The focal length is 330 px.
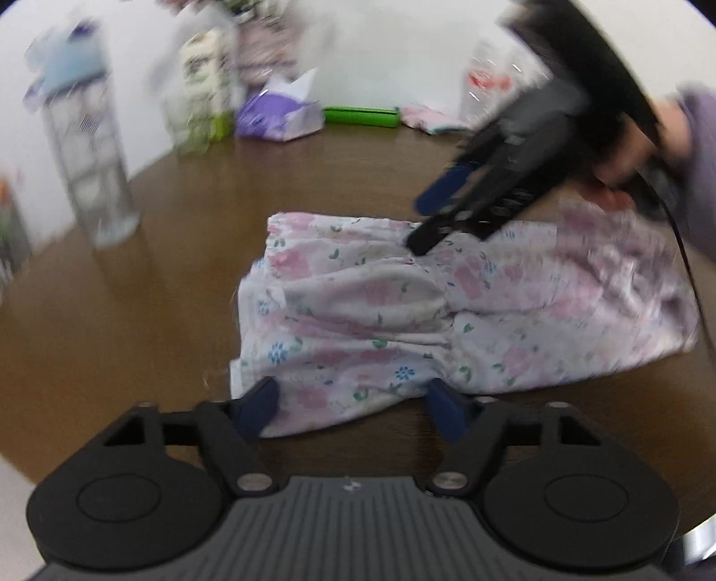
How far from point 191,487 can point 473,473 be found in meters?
0.06

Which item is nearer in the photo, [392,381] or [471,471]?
[471,471]

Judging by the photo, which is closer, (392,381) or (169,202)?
(392,381)

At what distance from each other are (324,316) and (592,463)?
0.14 metres

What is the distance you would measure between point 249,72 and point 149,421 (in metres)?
0.70

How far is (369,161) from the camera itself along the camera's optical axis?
1.431ft

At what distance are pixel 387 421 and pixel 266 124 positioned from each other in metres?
0.52

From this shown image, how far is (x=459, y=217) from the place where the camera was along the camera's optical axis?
0.633 feet

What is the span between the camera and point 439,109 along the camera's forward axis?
0.67m

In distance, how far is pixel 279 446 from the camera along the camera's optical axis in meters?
0.15

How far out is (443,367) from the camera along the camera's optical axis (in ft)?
0.54

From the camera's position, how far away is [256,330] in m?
0.17

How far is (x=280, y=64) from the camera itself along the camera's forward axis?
1.800 ft

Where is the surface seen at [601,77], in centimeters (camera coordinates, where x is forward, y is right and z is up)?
(10.0, 11.9, 10.8)

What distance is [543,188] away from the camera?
0.15 metres

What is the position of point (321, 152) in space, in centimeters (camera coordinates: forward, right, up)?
(46.3, -4.9, 22.1)

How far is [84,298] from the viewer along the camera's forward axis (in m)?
0.21

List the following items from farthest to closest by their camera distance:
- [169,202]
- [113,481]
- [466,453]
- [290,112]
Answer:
[290,112] → [169,202] → [466,453] → [113,481]

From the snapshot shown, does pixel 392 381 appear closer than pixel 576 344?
Yes

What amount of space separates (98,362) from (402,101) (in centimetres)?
76.2

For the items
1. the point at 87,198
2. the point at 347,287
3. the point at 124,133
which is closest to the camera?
the point at 347,287

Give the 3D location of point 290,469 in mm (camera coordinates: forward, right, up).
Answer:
(140, -30, -78)

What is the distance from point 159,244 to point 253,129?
34.9 cm
